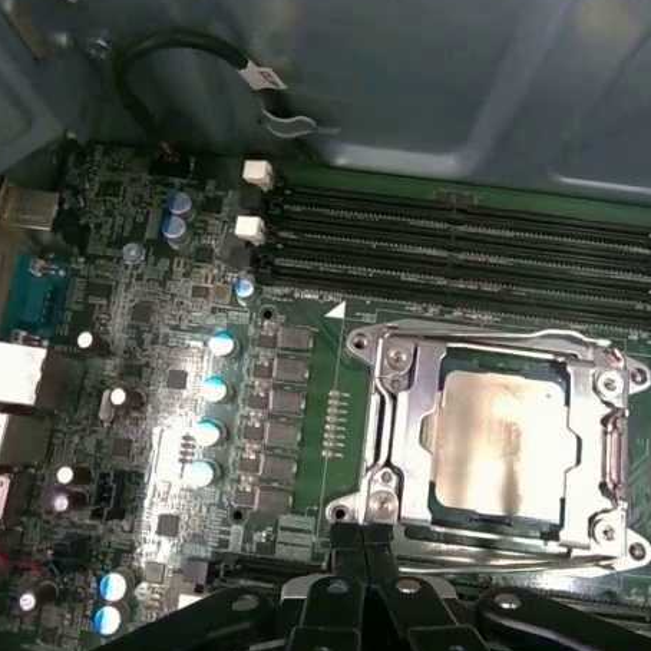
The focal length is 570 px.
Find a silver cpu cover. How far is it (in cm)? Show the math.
Position in the image: (493, 459)
Edges: (365, 440), (625, 459)
Size in pixels = √((625 - 365)² + (459 - 440)²) = 261 px
True size ≈ 8.2 cm
Distance from the camera = focal length · true size / size in pixels = 570 · 8.2 / 261 = 17.9 cm
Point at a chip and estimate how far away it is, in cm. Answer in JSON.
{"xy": [168, 524], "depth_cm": 17.8}
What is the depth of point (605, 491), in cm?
17.7
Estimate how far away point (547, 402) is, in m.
0.180
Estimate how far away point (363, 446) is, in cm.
18.3
